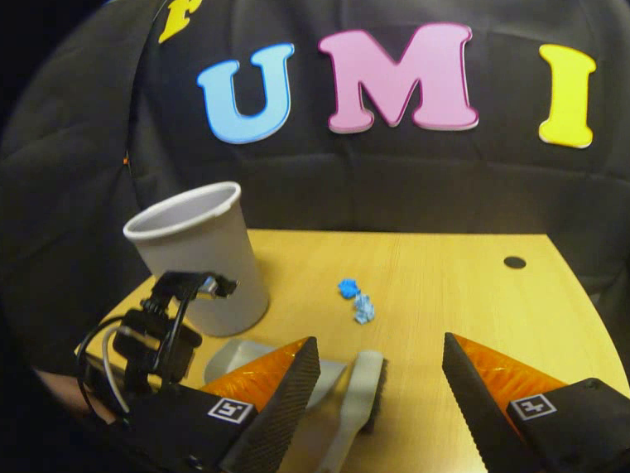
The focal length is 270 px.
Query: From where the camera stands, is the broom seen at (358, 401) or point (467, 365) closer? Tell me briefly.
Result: I'd say point (467, 365).
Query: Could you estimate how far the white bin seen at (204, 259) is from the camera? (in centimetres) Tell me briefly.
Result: The camera is 36.9 centimetres from the white bin seen at (204, 259).
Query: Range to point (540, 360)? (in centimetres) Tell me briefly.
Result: I'd estimate 23.3 centimetres.
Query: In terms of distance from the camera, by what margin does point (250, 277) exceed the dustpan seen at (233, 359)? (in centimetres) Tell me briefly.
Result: Depth difference is 7.1 centimetres.
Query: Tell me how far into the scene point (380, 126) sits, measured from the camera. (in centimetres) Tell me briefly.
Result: Point (380, 126) sits about 58.4 centimetres away.
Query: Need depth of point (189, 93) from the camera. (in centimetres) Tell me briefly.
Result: 72.5 centimetres, roughly.
